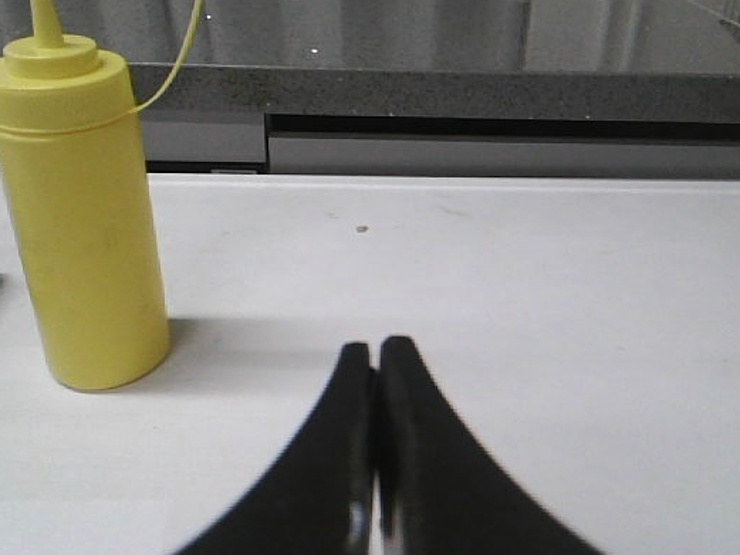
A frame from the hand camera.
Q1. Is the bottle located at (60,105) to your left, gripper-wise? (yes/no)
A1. yes

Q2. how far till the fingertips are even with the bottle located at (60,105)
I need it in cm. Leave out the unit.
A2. 18.8

